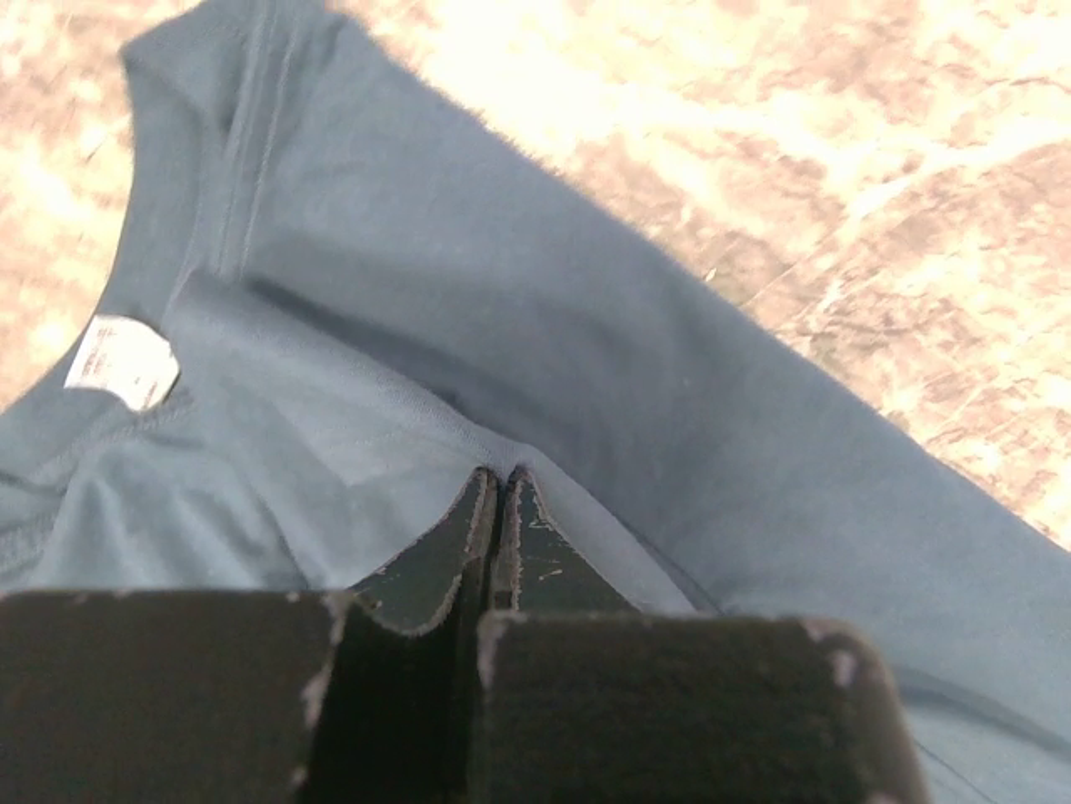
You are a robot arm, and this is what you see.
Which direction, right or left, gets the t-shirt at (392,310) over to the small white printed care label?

left

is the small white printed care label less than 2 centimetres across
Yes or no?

no

